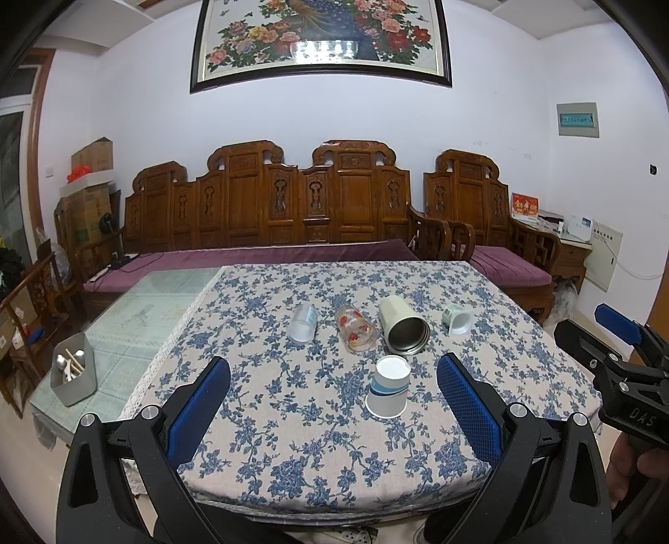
> Tell me whether the paper cup at (x=388, y=392) is closer to the camera than the spot at pixel (x=391, y=144).
yes
> What distance is the spot at pixel (x=147, y=266) from the camera at? Report lengths in metres. Reply in plain English.
The spot at pixel (x=147, y=266) lies at roughly 1.279 m from the camera.
> Camera distance of the spot at pixel (x=185, y=254)? Report lengths in metres. Reply in plain English.
From the viewpoint of this photo, the spot at pixel (x=185, y=254) is 1.459 m away.
> how much further is the spot at pixel (x=304, y=191) than the spot at pixel (x=370, y=493) from the cam
Report lengths in metres. Reply in plain English.
With the spot at pixel (x=370, y=493) set to zero depth, the spot at pixel (x=304, y=191) sits at 1.271 m.
> How far is the spot at pixel (x=318, y=340) from where the picture was taken? Report lengths in metres. Reply in plain English.
The distance from the camera to the spot at pixel (x=318, y=340) is 0.553 m.
